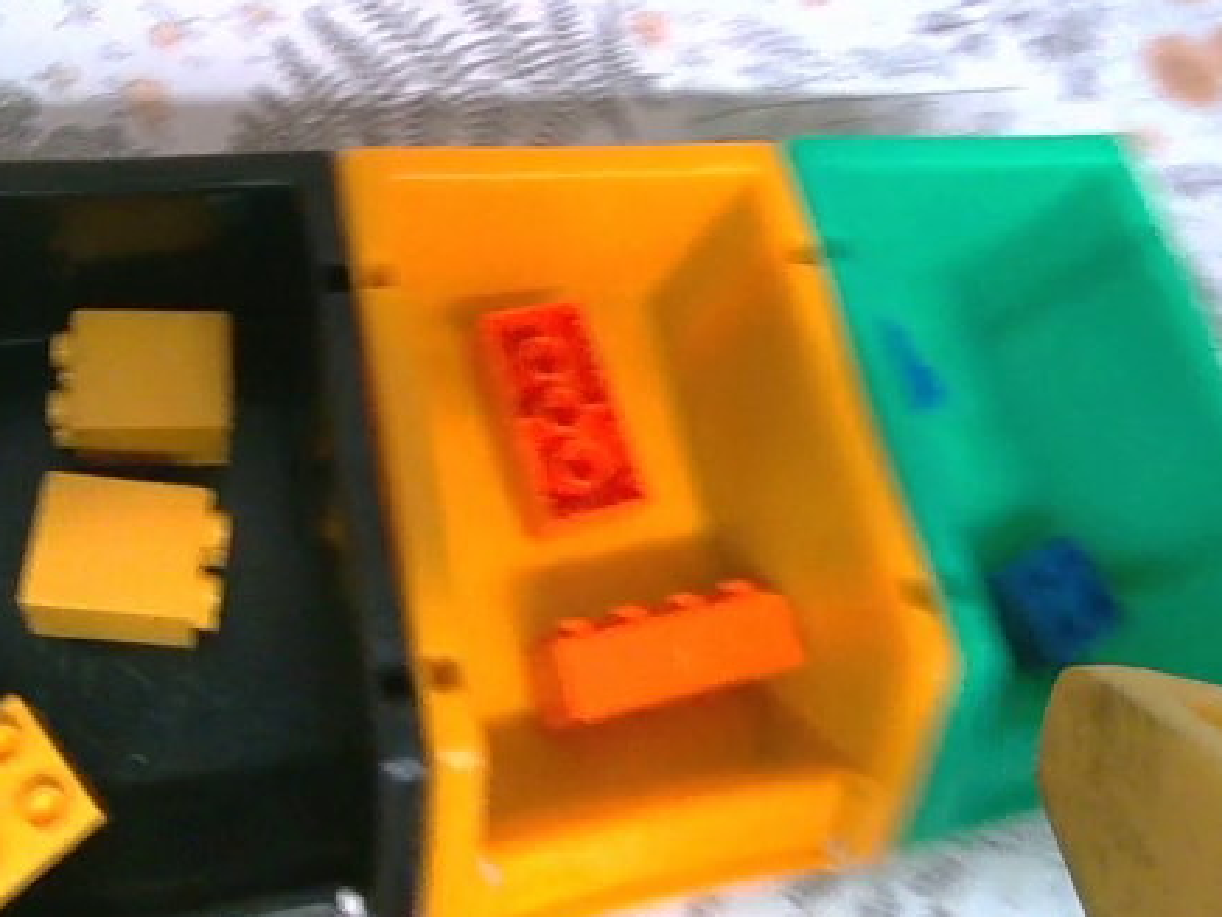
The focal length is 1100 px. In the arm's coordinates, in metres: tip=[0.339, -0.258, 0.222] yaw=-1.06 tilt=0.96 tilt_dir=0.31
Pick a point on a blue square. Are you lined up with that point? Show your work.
Blue square: at (1058, 604)
Where the gripper would land if lowered straight down: (278, 835)
Error right in the image ≈ 0.222 m
Error up in the image ≈ 0.060 m
Image right, in the arm's axes = (cos(yaw), sin(yaw)) = (cos(-1.06), sin(-1.06)) = (0.489, -0.872)
Image up, in the arm's axes = (-sin(yaw), cos(yaw)) = (0.872, 0.489)
Move = error right · image right + error up · image up = 0.222 · (0.489, -0.872) + 0.060 · (0.872, 0.489) = (0.161, -0.164) m
New position = tip + move = (0.339, -0.258) + (0.161, -0.164) = (0.500, -0.422) m
Distance to move = √(0.161² + (-0.164)²) = 0.230 m
Lined up (within 0.02 m)? 0.230 ≥ 0.02, so no
